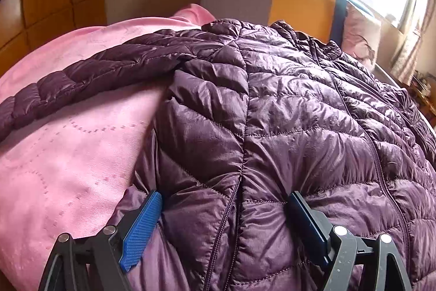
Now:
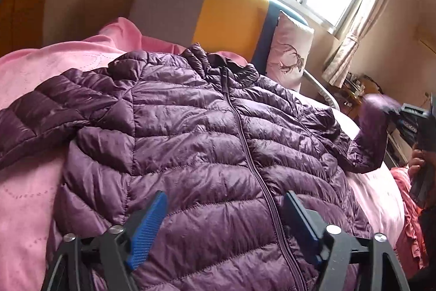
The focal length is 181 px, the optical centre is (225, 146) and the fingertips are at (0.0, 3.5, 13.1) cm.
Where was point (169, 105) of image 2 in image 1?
[273, 55]
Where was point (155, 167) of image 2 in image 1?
[272, 91]
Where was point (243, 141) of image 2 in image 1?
[340, 96]
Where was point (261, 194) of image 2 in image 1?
[364, 135]
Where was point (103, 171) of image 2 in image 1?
[219, 88]
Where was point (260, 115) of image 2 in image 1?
[350, 81]
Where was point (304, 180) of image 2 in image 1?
[395, 135]
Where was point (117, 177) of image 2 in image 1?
[236, 94]
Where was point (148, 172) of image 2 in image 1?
[266, 94]
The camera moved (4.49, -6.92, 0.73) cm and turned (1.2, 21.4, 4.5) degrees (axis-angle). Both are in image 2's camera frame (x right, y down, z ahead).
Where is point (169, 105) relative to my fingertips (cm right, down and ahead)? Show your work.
In image 1: (273, 55)
Lens distortion: too large to triangulate
Estimated depth ≈ 23.0 cm
Right of the camera ≈ -7.5 cm
Down from the camera ≈ -5.4 cm
From the fingertips = (right, down, depth) - fingertips = (-7.5, -5.4, 23.0) - (0.0, 3.5, 13.1) = (-7.5, -8.9, 9.9) cm
Would closing now pinch that exact spot? no
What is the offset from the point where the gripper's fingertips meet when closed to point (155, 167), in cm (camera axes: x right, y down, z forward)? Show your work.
In image 1: (272, 91)
Lens distortion: small
With the camera's turn undone = (272, 91) rotated by (-1.2, -21.4, -4.5) degrees = (199, 95)
Disparity in y = 95 - 167 = -72 px
Pixels from centre = 95 - 146 = -51 px
Depth = (focal length * move down - pixels from centre * move ahead) / disparity = (181 * (-6.92) - (-51) * 0.73) / (-72) = (-1252.52 - (-37.23)) / (-72) = -1215.29 / (-72) = 16.9 cm
Right of the camera ≈ -6.9 cm
Down from the camera ≈ 2.1 cm
From the fingertips = (right, down, depth) - fingertips = (-6.9, 2.1, 16.9) - (0.0, 3.5, 13.1) = (-6.9, -1.4, 3.8) cm
Would closing now pinch that exact spot? no
